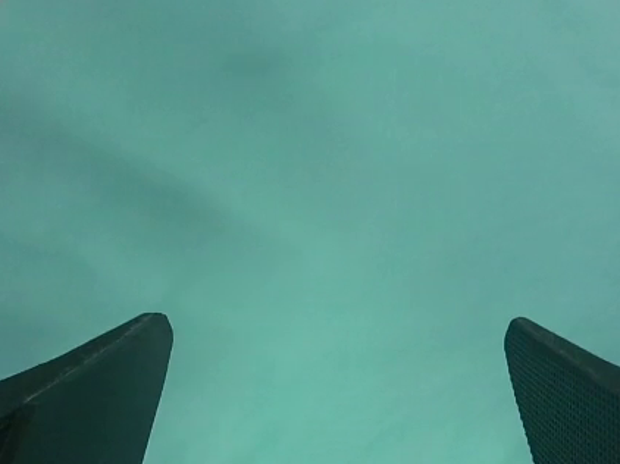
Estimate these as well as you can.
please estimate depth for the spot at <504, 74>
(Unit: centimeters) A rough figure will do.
About 28 cm.
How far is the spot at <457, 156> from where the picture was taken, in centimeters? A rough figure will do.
About 28 cm.
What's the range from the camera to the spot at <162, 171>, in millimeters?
About 218 mm.
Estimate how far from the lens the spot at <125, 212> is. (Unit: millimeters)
About 214 mm.
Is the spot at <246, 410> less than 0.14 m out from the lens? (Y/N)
N.
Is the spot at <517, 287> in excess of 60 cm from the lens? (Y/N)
N.
